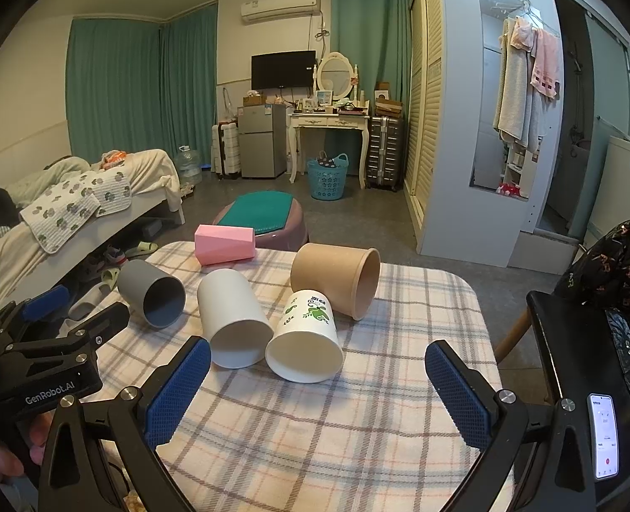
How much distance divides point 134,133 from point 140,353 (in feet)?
11.643

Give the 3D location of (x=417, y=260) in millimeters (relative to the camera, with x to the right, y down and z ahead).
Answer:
(571, 22, 1364)

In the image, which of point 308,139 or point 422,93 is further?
point 308,139

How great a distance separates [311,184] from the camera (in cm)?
209.2

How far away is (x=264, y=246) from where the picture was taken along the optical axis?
61.4 cm

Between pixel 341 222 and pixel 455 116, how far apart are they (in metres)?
1.034

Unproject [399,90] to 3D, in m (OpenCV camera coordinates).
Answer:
(0.853, -1.705, 2.138)

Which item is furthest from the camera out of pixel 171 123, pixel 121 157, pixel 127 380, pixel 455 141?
pixel 171 123

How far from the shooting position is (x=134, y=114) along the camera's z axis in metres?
2.359

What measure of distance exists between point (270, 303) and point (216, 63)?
134.64 inches

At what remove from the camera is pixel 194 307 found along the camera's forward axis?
32.8cm

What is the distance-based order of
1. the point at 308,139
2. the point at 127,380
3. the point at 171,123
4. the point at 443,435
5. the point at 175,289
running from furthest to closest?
the point at 171,123, the point at 308,139, the point at 175,289, the point at 127,380, the point at 443,435

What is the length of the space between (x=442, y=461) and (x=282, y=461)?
141 mm

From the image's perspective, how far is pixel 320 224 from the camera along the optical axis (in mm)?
1735

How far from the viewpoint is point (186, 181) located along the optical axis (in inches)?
99.84

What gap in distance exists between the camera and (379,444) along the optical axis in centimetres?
17.6

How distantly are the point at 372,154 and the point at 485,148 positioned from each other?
1330 mm

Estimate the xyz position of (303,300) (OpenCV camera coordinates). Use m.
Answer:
(-0.011, 0.045, 0.261)

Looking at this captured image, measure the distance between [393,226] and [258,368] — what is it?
1605mm

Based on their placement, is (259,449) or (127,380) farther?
(127,380)

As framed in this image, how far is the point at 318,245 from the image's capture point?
316mm

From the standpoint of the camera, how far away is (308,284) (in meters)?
0.291

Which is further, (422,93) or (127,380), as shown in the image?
(422,93)
